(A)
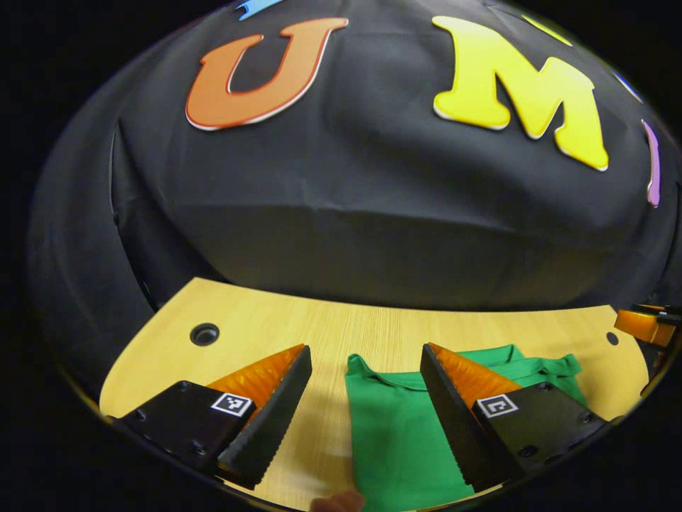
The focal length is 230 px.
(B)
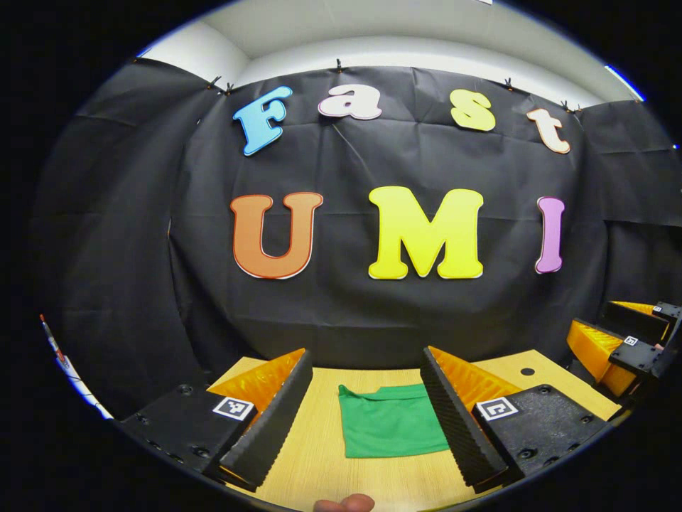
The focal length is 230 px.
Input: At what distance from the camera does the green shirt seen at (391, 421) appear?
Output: 36.4 centimeters.
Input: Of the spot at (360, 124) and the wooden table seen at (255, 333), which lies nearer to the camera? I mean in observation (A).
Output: The spot at (360, 124).
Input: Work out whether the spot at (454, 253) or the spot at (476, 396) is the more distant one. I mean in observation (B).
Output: The spot at (454, 253).
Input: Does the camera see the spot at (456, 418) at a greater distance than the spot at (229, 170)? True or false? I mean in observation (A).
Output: False.
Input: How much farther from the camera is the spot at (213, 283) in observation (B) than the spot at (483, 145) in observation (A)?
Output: 44.8 centimeters.
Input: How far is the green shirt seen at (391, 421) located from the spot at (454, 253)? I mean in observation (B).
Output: 51.4 centimeters.
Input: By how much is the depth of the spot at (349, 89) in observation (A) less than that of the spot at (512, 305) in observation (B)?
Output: 30.9 centimeters.
